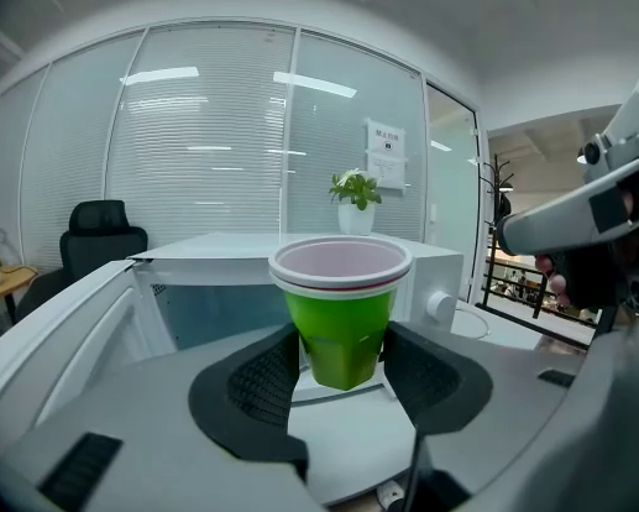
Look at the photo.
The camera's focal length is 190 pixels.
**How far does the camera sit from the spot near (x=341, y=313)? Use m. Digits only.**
0.07

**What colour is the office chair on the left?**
Black

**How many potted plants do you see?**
One

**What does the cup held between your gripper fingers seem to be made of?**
Plastic

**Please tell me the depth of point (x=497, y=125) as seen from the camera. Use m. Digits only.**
1.25

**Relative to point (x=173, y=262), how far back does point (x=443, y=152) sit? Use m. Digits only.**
1.13

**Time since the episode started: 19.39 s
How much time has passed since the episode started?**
19.39 s

